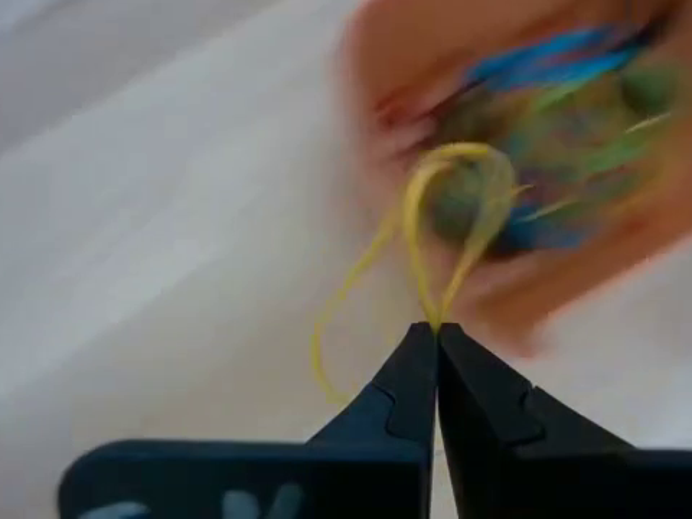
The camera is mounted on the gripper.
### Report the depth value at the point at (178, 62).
23.3cm.

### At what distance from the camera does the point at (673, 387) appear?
24.2cm.

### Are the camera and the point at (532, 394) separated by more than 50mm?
Yes.

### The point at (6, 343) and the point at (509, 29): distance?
28.6cm.

